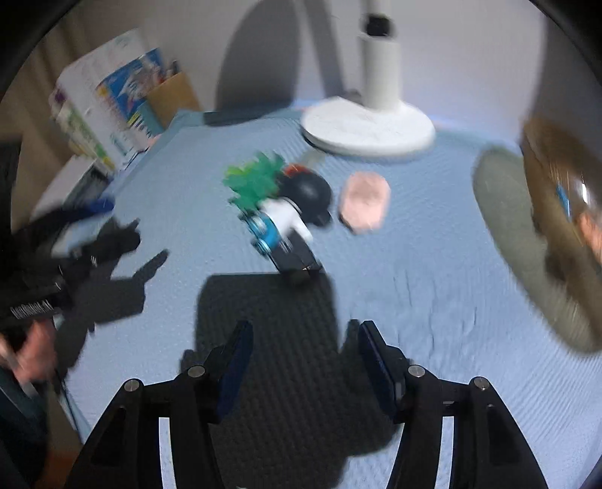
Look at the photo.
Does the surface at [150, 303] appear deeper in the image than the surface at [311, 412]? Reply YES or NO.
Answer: YES
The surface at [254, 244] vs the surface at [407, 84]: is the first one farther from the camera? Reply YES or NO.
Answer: NO
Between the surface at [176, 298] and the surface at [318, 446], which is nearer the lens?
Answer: the surface at [318, 446]
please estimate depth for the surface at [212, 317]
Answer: 0.148 m
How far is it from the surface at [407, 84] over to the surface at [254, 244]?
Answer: 0.308 m
